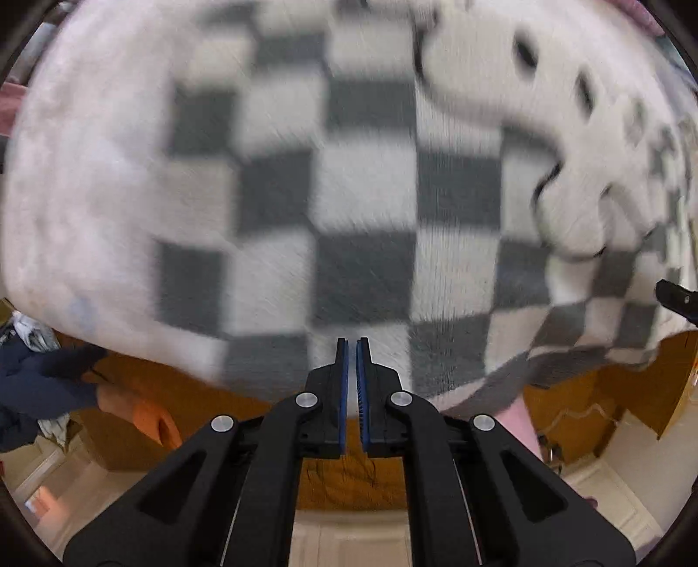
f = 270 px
Compute the depth of the spot at pixel column 572, row 274 in camera coordinates. (in centimetres) Just the number.
12.9
Estimate the distance from the camera to the spot at pixel column 509, row 283. (in centimetres) Just the number.
13.0
I'd like the distance from the camera to the spot at pixel column 213, row 265. (in centimetres) Just the number.
13.9
From this vantage point, how far off is the spot at pixel column 314, row 78? (in centimetres) Just the number.
12.1
From this vantage point, how far off is the spot at pixel column 403, row 196? (in centimetres) Just the number.
12.7
what depth is the spot at pixel column 120, row 250 at
(in centimetres) Just the number.
14.1
Range to the spot at pixel column 506, row 221? (in centimetres) Just the number.
12.5
